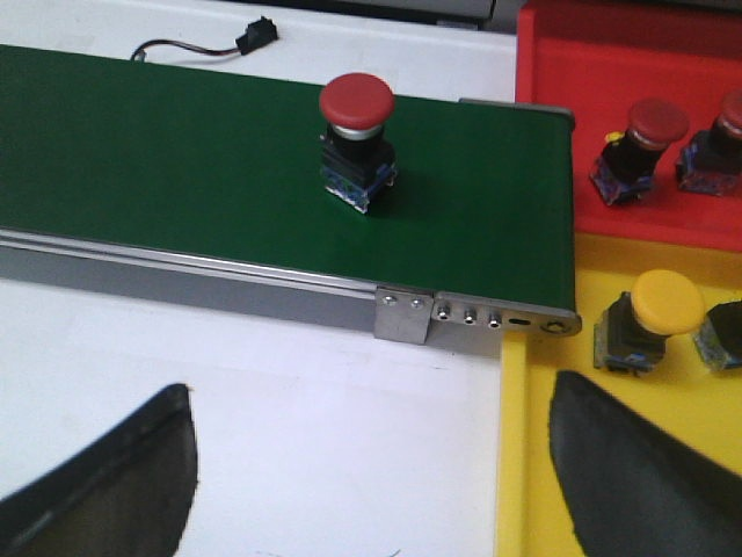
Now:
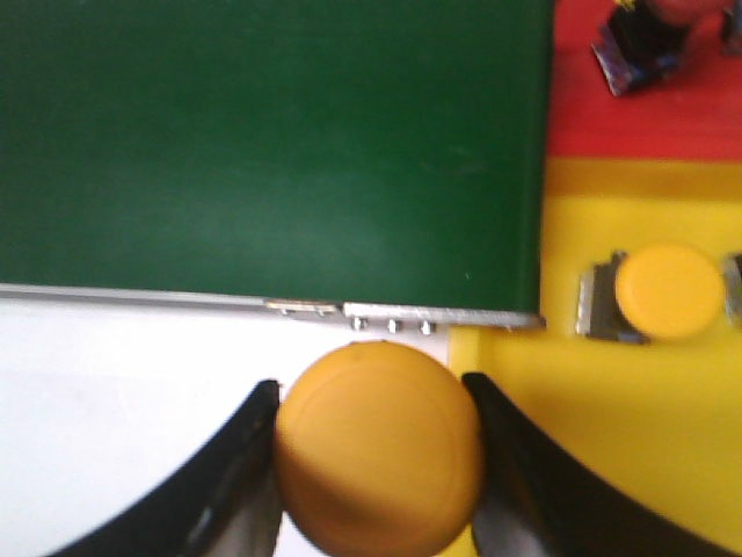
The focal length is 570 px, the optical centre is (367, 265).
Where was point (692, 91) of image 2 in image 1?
[662, 209]
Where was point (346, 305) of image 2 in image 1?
[437, 293]
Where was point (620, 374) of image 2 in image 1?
[630, 399]
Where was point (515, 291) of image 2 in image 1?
[559, 295]
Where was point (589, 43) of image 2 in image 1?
[589, 173]
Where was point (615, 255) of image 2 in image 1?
[623, 292]
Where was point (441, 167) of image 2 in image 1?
[502, 214]
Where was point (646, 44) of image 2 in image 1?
[631, 167]
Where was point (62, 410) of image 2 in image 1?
hidden
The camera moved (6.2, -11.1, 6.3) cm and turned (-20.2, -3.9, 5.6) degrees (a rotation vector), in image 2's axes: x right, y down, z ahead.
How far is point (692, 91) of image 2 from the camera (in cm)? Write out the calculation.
Same point in image 1: (662, 209)
Lens distortion: small
Without the rotation = (662, 209) rotated by (20.2, 3.9, -5.6) degrees = (734, -55)
Disparity in y = -55 − 91 = -146 px
Pixels from centre = -55 − 265 = -320 px
Depth = (focal length × move down − pixels from centre × move ahead) ÷ disparity = (570 × (-11.1) − (-320) × 6.3) ÷ (-146) = (-6327 − (-2016)) ÷ (-146) = -4311 ÷ (-146) = 29.5 cm
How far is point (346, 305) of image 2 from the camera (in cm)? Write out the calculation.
Same point in image 1: (437, 293)
Lens distortion: small
Without the rotation = (437, 293) rotated by (20.2, 3.9, -5.6) degrees = (474, 76)
Disparity in y = 76 − 305 = -229 px
Pixels from centre = 76 − 265 = -189 px
Depth = (focal length × move down − pixels from centre × move ahead) ÷ disparity = (570 × (-11.1) − (-189) × 6.3) ÷ (-229) = (-6327 − (-1190.7)) ÷ (-229) = -5136.3 ÷ (-229) = 22.4 cm
